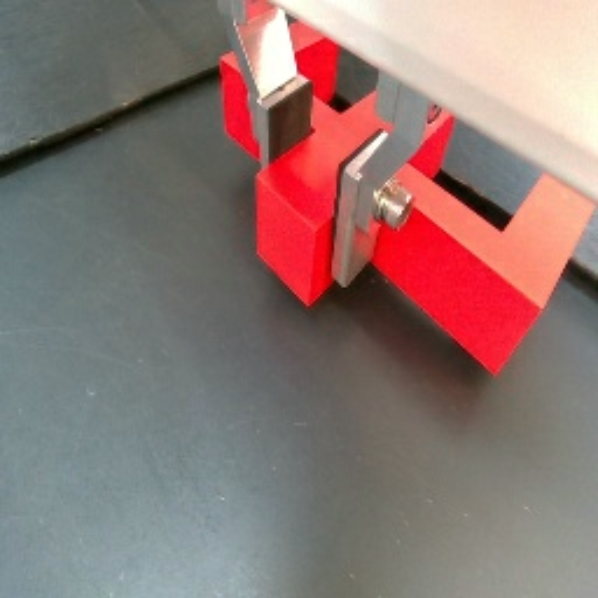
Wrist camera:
How far is the point at (426,304) away from the point at (223,349), in mm? Format: JSON

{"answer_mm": 83}

Camera distance of the point at (103,234), in mm? Format: JSON

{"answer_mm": 176}

How far are the point at (223,342) and the point at (248,22) from each other, in mm? Format: JSON

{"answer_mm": 88}

